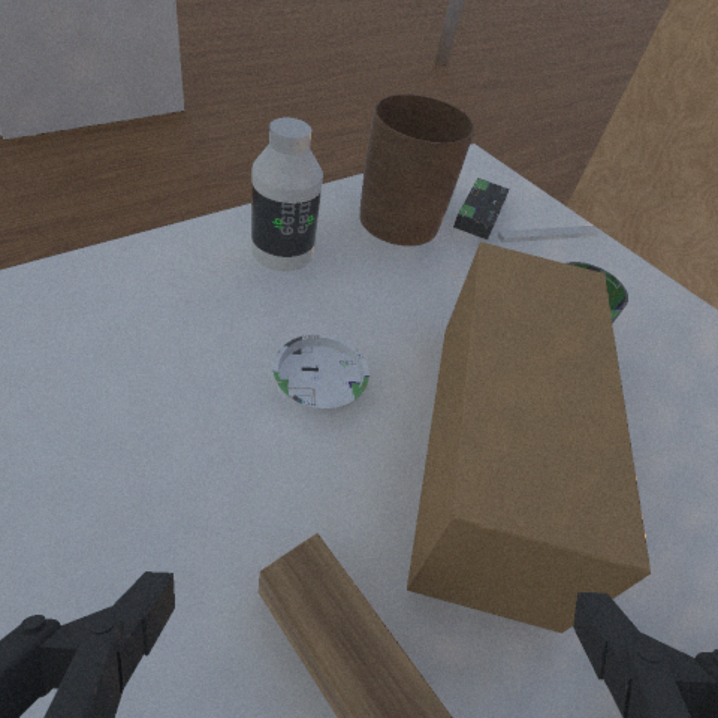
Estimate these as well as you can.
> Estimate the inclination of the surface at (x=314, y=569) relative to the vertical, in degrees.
about 90 deg
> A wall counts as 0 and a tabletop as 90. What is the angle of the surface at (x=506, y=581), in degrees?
about 0 deg
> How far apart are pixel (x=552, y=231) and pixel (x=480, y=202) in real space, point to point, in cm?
about 7.9 cm
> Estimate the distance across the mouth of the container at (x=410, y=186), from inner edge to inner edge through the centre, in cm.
about 8.3 cm
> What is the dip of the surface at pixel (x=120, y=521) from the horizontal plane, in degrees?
about 0 deg
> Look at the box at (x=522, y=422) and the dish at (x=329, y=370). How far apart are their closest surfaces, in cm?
about 4.9 cm
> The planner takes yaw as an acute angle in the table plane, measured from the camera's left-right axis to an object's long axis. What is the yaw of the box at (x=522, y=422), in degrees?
about 78 deg
